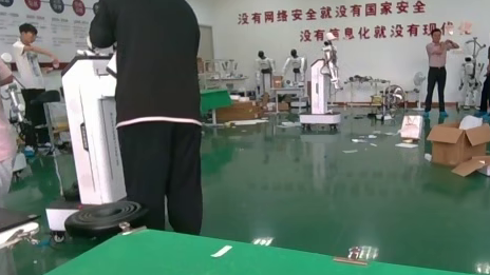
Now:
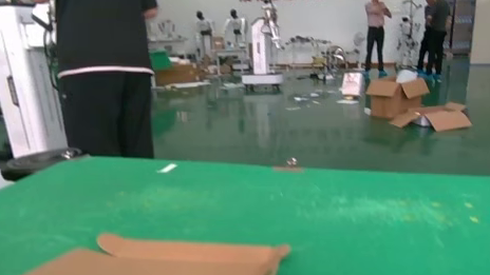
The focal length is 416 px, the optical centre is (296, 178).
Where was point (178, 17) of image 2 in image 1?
[241, 56]
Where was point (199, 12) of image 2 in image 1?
[260, 51]
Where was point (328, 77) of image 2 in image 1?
[387, 117]
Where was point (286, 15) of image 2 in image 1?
[345, 54]
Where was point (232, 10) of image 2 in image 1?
[293, 49]
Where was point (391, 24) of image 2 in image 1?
[453, 64]
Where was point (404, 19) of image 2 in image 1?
[467, 59]
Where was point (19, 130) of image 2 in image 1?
[87, 173]
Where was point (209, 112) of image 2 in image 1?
[266, 149]
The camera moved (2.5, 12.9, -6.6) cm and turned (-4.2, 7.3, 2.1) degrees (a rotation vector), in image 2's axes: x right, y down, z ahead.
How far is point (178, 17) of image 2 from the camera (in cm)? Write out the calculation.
In image 1: (241, 56)
Lens distortion: small
Corrected for the turn = (241, 56) rotated by (4.2, -7.3, -2.1) degrees = (178, 22)
Shift in y = 22 - 17 = 5 px, too small to triangulate
Depth ~ 716.6 cm
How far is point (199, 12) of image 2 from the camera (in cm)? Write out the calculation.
In image 1: (260, 51)
Lens distortion: small
Corrected for the turn = (260, 51) rotated by (4.2, -7.3, -2.1) degrees = (199, 16)
Shift in y = 16 - 12 = 4 px, too small to triangulate
Depth ~ 705.9 cm
